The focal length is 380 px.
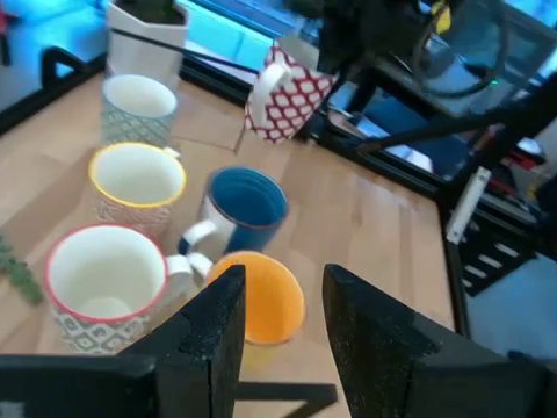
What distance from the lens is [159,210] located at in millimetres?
332

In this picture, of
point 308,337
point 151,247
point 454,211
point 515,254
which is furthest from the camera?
point 515,254

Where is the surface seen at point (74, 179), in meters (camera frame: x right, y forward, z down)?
(-0.278, 0.490, -0.041)

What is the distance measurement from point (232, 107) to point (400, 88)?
602 mm

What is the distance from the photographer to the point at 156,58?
2.066ft

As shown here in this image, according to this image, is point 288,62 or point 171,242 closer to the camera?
point 288,62

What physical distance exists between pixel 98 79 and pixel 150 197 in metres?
0.409

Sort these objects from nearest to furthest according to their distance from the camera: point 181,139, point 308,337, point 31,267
point 31,267 → point 308,337 → point 181,139

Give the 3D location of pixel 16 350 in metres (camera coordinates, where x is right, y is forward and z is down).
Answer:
(-0.247, 0.331, 0.133)

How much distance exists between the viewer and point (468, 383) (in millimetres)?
47

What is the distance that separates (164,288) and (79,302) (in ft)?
0.311

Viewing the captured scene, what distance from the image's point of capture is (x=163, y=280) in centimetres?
28.0

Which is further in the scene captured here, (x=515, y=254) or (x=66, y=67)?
(x=515, y=254)

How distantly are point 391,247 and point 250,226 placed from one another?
39.5 centimetres

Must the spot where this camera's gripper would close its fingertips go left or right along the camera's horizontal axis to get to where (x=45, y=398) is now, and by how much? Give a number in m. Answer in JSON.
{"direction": "left", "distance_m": 0.023}

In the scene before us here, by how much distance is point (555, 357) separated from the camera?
6.568 ft

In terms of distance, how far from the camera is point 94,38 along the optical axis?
241.2 centimetres

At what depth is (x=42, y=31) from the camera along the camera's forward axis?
2.231 meters

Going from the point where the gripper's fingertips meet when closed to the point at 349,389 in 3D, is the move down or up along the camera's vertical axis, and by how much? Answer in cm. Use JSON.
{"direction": "down", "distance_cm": 2.1}

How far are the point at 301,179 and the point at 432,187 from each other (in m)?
0.329

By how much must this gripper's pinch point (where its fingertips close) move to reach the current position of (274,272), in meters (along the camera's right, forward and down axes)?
(-0.006, 0.231, 0.037)

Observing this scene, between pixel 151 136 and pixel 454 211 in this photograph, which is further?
pixel 454 211

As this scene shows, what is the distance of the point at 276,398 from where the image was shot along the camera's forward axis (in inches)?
8.82

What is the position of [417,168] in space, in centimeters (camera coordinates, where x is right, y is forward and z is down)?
(30.9, 87.4, -9.0)

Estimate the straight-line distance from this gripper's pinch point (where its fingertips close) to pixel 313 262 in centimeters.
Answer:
47.1

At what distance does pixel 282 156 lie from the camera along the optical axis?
2.409 ft

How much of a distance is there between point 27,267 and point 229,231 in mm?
232
